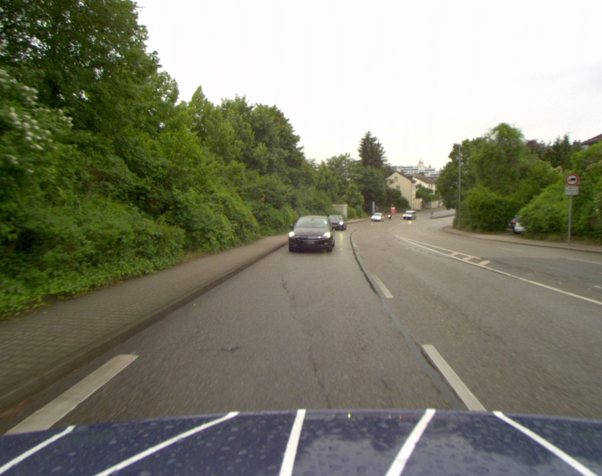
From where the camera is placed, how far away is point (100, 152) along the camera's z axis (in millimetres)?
11232

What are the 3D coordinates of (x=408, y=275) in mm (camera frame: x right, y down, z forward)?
(2894, 992, 10370)

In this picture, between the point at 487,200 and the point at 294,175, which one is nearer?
the point at 487,200

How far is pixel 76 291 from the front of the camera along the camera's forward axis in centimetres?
654

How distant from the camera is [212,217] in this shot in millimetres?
13492

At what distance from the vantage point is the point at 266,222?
2424 centimetres

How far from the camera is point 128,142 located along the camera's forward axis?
515 inches

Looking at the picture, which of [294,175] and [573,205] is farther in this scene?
[294,175]

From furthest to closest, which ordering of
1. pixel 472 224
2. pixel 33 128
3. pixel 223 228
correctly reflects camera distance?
pixel 472 224 → pixel 223 228 → pixel 33 128

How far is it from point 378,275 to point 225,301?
4637 millimetres

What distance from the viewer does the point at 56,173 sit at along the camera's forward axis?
850 cm

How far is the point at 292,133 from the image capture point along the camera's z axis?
53929 millimetres

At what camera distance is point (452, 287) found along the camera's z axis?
858 centimetres

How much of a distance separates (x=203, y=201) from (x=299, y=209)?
20.4m

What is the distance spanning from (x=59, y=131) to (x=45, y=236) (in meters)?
1.84

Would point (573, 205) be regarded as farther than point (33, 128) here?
Yes

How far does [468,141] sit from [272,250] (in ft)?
169

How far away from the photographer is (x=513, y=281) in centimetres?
937

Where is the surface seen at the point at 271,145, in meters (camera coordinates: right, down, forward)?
(-3.42, -10.52, 42.99)

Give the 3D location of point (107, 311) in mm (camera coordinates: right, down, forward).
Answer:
(-3033, 1138, 6069)

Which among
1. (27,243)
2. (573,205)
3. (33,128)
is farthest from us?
(573,205)

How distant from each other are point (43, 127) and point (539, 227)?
26441 mm

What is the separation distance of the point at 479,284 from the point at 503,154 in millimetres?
32967
